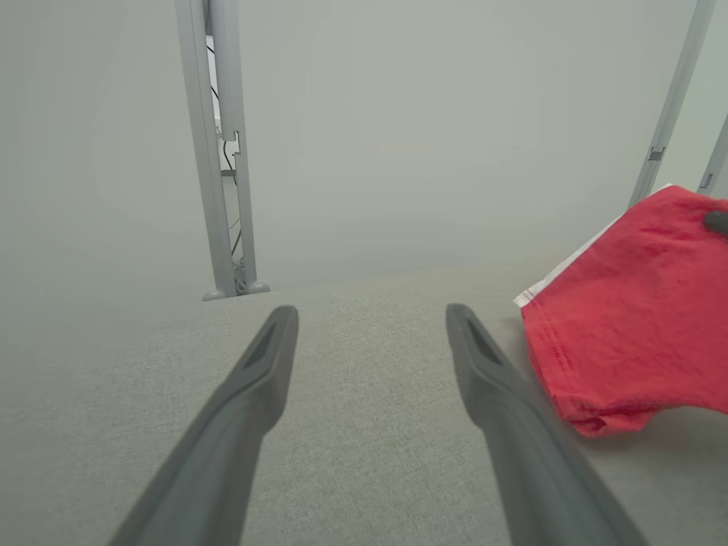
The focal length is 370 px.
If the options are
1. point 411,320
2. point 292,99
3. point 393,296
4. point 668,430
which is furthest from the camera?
point 292,99

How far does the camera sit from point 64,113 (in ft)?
1.596

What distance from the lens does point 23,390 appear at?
10.04 inches

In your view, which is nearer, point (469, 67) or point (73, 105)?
point (73, 105)

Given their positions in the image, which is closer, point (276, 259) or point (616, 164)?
point (276, 259)

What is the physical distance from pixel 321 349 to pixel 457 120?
575 mm

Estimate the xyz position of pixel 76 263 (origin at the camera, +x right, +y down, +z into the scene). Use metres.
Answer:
(-0.427, -0.014, 0.558)

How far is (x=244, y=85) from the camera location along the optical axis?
0.566 meters

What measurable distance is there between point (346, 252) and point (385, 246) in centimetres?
8.5

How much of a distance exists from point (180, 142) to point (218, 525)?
1.983 ft

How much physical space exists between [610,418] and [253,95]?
59.8cm

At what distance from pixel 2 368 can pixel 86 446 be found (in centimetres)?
13.2

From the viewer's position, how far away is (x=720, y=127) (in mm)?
822

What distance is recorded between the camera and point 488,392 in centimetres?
7.6

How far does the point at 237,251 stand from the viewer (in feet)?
2.185

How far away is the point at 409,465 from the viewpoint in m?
0.207

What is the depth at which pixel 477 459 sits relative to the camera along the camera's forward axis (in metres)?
0.211

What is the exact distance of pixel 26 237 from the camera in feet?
1.705

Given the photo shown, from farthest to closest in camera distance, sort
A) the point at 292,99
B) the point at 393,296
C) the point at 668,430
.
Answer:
the point at 292,99 > the point at 393,296 > the point at 668,430

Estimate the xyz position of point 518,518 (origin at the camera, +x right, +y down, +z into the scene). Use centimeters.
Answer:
(2.7, 4.2, 6.0)

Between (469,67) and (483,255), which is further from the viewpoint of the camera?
(483,255)

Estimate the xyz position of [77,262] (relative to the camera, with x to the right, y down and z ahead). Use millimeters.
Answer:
(-425, -15, 559)

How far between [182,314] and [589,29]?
89.2 centimetres
